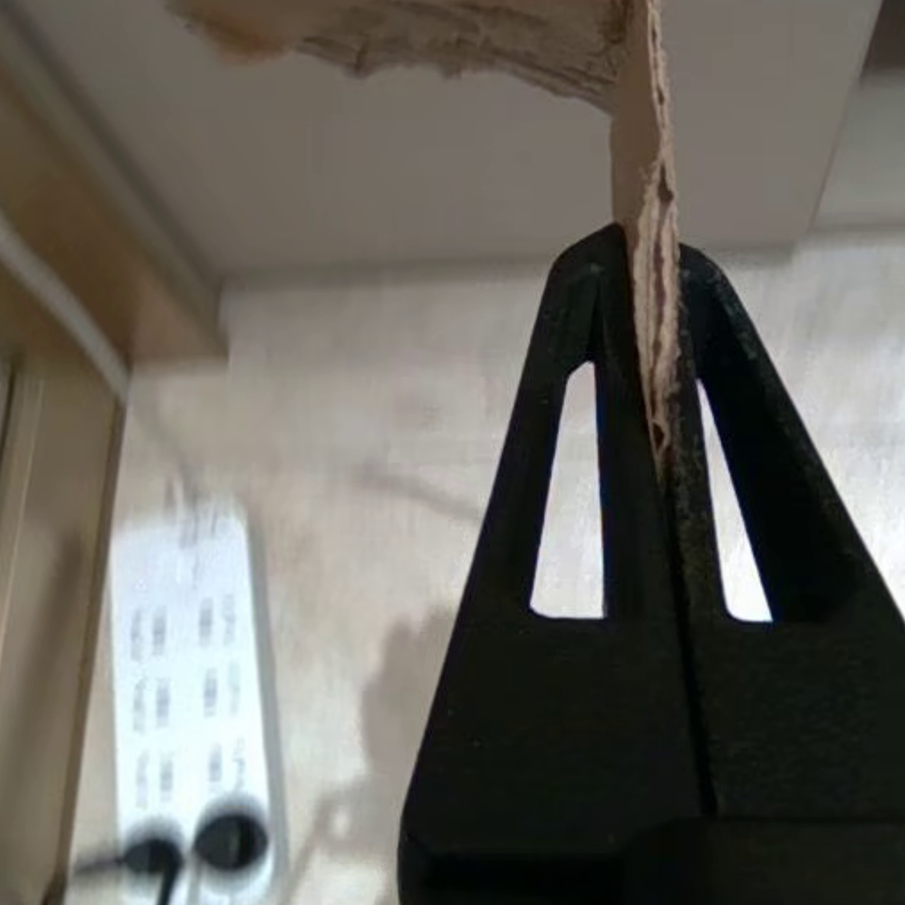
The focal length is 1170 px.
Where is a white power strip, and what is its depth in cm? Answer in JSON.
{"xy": [181, 570], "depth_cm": 73.8}
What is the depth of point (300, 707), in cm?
73.1
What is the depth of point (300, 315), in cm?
83.9
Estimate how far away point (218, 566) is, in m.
0.738
